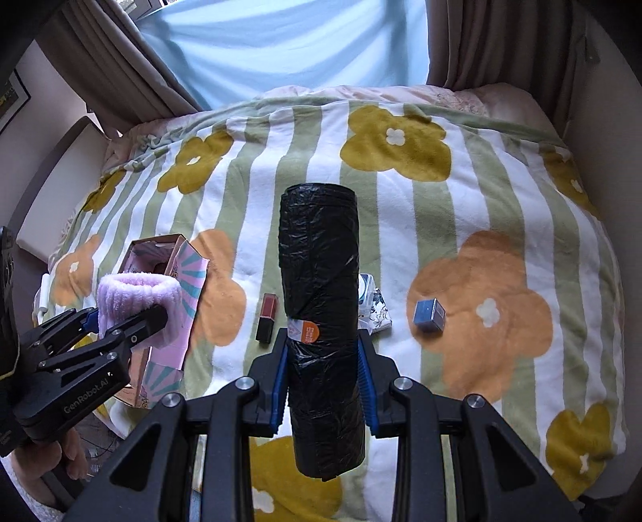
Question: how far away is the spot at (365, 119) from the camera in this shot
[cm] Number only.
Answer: 49.2

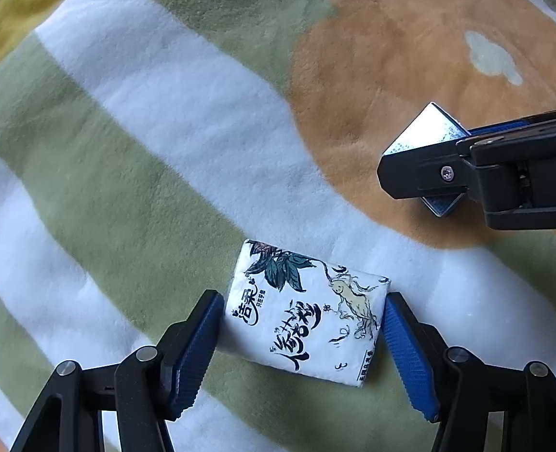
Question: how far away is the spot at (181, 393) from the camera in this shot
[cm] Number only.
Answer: 6.9

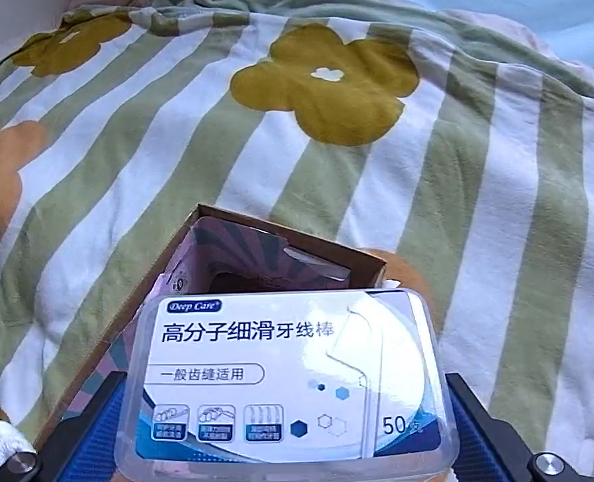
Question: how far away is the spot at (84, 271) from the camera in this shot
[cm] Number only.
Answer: 39.1

